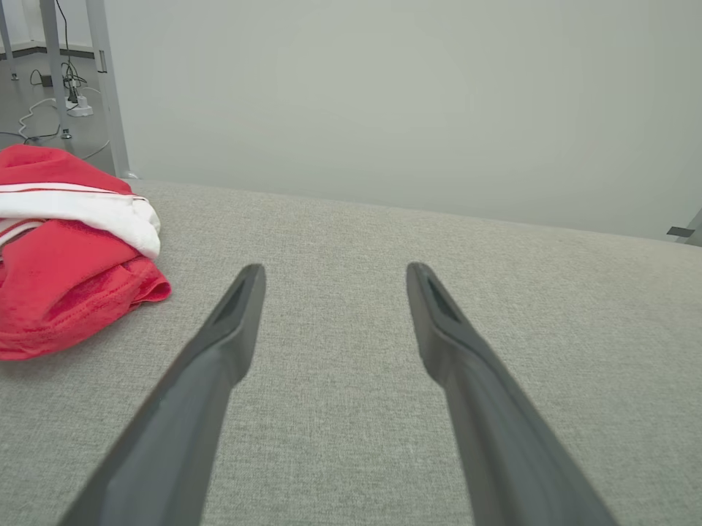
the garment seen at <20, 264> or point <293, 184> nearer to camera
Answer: garment seen at <20, 264>
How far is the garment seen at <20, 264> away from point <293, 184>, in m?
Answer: 0.530
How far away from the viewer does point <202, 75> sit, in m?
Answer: 0.551
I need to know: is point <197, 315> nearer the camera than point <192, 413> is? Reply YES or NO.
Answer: NO
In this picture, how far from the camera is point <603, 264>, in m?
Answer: 0.425
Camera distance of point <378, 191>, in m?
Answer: 0.701
